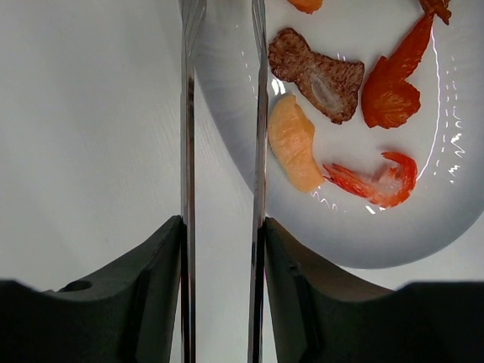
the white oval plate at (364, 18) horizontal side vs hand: right
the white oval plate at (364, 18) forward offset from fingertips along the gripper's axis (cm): 14.7
